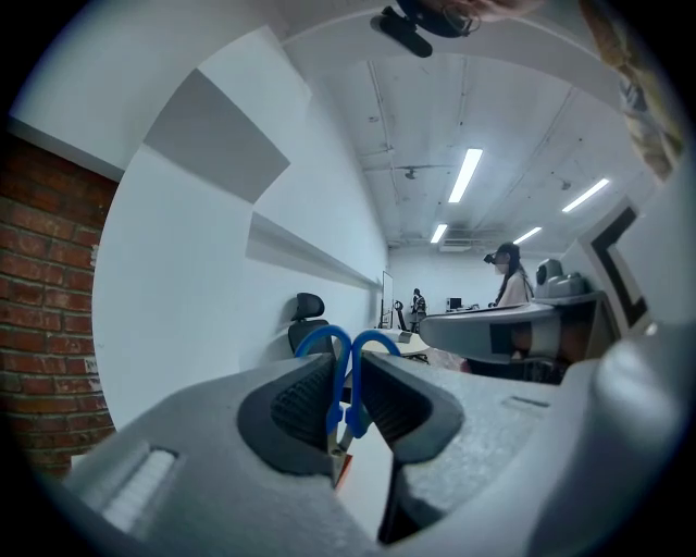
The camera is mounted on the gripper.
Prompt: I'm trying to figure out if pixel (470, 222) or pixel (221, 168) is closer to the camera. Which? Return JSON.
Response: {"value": "pixel (221, 168)"}

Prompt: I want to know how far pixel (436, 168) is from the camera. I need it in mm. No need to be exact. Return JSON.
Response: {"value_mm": 2063}

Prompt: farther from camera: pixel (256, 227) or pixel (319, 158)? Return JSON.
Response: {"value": "pixel (319, 158)"}

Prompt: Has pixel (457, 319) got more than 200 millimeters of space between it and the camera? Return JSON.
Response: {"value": false}

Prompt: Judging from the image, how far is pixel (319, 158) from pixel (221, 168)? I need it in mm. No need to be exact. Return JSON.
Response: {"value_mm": 851}

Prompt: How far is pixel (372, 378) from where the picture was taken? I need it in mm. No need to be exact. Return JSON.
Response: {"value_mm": 95}

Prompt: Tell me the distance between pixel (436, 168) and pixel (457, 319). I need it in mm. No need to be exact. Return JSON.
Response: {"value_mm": 2900}

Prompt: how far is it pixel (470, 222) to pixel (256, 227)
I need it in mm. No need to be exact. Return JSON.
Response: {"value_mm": 4675}

